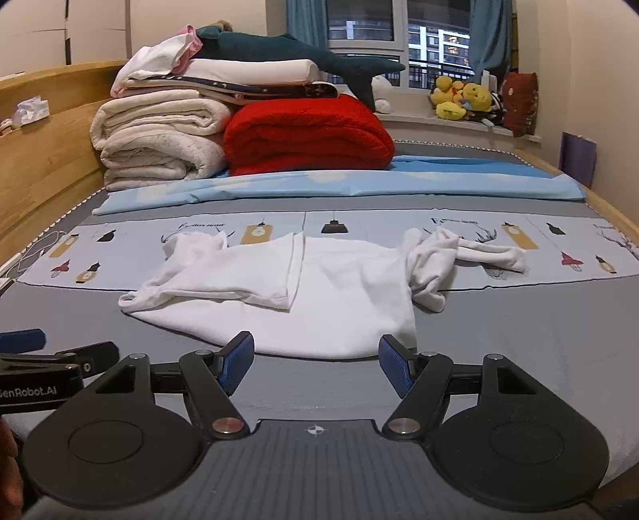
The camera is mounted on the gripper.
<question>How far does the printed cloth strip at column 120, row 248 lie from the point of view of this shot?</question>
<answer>about 62.8 centimetres</answer>
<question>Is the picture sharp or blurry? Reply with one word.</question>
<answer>Sharp</answer>
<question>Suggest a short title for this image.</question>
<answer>Gripper facing a white garment</answer>
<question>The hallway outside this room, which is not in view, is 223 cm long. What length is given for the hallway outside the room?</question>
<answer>223 cm</answer>
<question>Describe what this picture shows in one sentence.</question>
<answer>A black gripper with blue-tipped fingers faces a white garment lying on a grey surface, with folded bedding and plush toys behind it near a window.</answer>
